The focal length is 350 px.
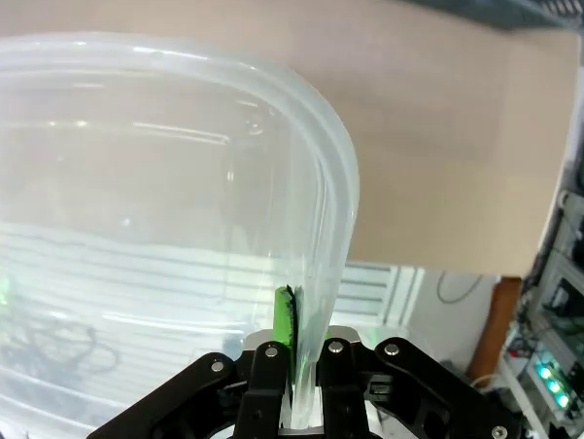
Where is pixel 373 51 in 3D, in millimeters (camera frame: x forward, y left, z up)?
(309, -79, 163)

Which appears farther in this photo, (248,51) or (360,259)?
(360,259)

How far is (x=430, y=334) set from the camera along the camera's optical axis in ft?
4.82

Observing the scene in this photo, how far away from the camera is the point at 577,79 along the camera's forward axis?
0.995 feet

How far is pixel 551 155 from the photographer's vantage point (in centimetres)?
34.0

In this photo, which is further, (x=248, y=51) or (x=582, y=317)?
(x=582, y=317)

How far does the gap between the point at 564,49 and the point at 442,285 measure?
4.040ft

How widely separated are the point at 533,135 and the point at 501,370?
1616mm

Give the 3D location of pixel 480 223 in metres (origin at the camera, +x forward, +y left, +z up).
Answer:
(0.375, -0.222, -0.003)

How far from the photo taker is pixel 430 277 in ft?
4.49

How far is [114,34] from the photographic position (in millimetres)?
294

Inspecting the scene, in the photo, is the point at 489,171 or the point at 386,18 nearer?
the point at 386,18

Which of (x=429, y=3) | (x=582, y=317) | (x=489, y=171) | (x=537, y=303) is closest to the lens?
(x=429, y=3)

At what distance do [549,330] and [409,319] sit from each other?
1105 mm

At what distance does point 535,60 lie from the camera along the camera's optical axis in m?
0.30

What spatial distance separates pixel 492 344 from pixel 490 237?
1.40 m

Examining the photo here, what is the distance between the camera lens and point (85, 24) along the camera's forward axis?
293mm

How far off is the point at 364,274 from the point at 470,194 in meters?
0.24

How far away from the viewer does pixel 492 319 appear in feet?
4.65

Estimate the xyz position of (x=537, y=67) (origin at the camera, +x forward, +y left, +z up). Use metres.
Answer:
(0.304, -0.278, 0.174)

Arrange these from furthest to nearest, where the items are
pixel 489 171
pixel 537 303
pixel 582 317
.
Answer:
pixel 537 303 > pixel 582 317 > pixel 489 171

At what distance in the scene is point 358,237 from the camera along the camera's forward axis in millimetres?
382

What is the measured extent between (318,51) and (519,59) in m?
0.23
